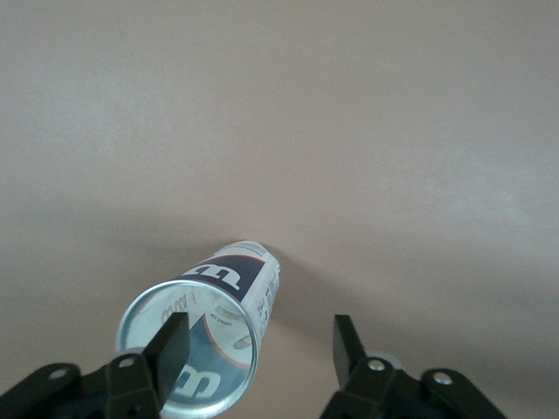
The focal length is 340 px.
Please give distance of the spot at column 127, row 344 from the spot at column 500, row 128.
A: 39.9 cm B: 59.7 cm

A: 39.9 cm

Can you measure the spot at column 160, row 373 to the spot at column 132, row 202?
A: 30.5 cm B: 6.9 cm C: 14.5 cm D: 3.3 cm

A: 30.5 cm

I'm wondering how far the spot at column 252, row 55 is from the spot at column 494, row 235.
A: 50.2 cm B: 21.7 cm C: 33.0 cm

C: 33.0 cm

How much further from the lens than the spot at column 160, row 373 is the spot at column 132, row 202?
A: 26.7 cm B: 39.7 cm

A: 26.7 cm

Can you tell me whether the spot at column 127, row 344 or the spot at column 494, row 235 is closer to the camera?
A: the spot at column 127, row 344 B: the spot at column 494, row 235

A: the spot at column 127, row 344

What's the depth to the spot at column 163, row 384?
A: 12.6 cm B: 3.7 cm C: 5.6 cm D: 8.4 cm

A: 12.6 cm

